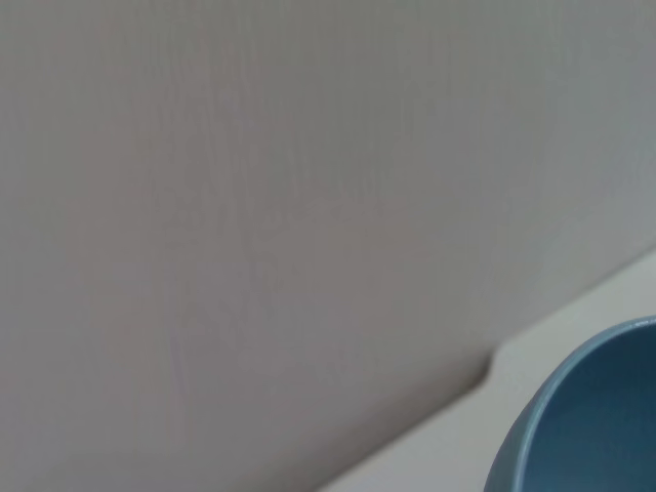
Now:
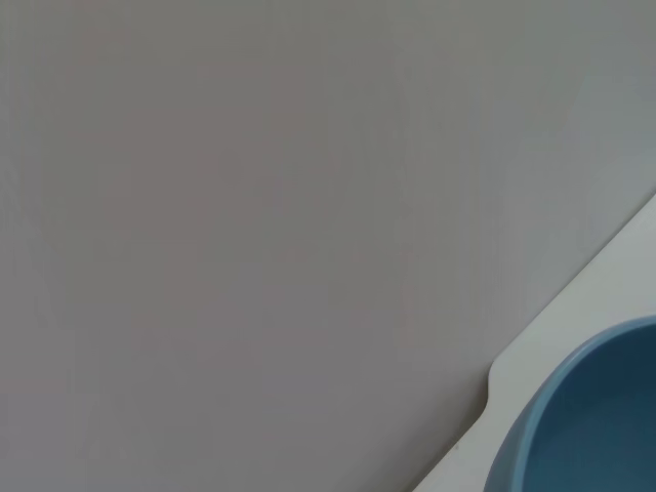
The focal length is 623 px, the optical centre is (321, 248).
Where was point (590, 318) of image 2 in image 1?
[600, 322]
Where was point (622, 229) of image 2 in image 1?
[647, 249]
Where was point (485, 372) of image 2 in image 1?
[487, 351]
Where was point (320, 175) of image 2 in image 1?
[378, 114]
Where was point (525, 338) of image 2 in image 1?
[532, 328]
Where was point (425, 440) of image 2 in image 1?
[418, 398]
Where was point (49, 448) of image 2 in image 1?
[83, 299]
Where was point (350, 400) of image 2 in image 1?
[357, 338]
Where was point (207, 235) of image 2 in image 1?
[264, 141]
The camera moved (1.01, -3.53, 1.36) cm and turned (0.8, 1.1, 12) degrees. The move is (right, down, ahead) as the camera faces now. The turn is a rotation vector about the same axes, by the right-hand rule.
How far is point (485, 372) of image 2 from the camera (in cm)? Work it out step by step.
Match in image 1: (487, 351)
Lens distortion: small
Without the rotation = (487, 351) rotated by (-0.8, -1.1, -12) degrees = (493, 324)
Shift in y = 324 - 372 = -48 px
Pixels from centre = 324 - 248 = 76 px
Depth = (focal length * move down - pixels from centre * move ahead) / shift = (623 * (-3.53) - 76 * 1.36) / (-48) = (-2199.19 - 103.36) / (-48) = -2302.55 / (-48) = 48.0 cm
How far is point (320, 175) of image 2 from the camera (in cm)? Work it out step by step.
Match in image 1: (378, 114)
Lens distortion: small
Without the rotation = (378, 114) rotated by (-0.8, -1.1, -12) degrees = (338, 116)
Shift in y = 116 - 175 = -59 px
Pixels from centre = 116 - 248 = -132 px
Depth = (focal length * move down - pixels from centre * move ahead) / shift = (623 * (-3.53) - (-132) * 1.36) / (-59) = (-2199.19 - (-179.52)) / (-59) = -2019.67 / (-59) = 34.2 cm
